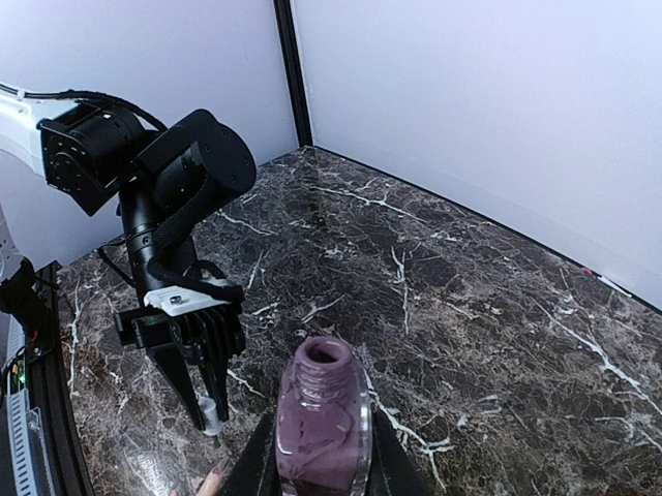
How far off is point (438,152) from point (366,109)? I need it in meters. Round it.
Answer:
0.20
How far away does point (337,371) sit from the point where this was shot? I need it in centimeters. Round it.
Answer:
8
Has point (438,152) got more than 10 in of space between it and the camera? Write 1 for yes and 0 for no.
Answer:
1
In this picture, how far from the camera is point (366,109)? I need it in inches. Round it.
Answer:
29
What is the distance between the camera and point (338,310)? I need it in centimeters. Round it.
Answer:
47
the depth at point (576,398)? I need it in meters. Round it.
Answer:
0.30
